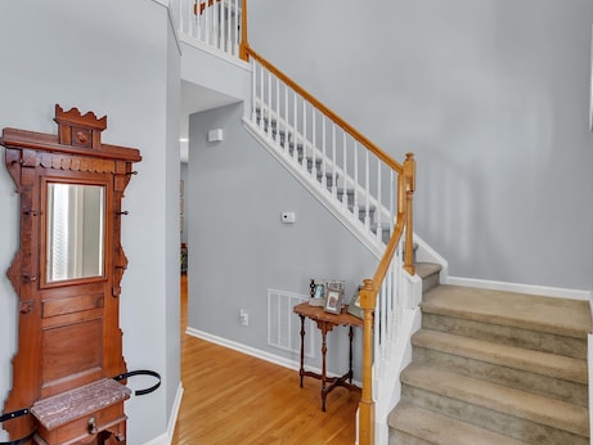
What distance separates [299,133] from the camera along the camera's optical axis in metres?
4.29

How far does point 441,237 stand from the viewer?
3.89 m

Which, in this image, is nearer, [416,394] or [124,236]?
[124,236]

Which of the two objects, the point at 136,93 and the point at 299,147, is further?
the point at 299,147

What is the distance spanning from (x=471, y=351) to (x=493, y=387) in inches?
9.5

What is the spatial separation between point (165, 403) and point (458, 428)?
1814mm

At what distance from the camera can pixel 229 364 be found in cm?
373

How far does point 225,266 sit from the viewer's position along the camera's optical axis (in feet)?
13.7

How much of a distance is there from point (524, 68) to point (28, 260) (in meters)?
3.97

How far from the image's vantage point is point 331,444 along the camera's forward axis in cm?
256

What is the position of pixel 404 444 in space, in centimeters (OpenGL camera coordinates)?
(66, -138, -249)

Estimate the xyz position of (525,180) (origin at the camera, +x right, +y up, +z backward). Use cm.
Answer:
(198, 37, -349)

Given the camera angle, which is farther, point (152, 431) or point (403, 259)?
point (403, 259)

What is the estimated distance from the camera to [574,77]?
10.6 ft

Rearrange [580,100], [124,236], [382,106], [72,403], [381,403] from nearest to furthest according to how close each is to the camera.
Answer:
[72,403] < [124,236] < [381,403] < [580,100] < [382,106]

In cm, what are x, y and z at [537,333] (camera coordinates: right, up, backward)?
(156, -72, -266)

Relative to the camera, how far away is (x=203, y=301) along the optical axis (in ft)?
14.4

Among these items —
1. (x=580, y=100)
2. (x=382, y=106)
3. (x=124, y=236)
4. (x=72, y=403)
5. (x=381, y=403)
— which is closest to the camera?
(x=72, y=403)

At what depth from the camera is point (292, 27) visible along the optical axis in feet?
16.2

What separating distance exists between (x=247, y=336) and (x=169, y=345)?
1589 millimetres

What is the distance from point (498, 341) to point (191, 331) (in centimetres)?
319

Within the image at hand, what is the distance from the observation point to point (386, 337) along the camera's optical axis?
2.77 m

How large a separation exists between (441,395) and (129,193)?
2340 millimetres
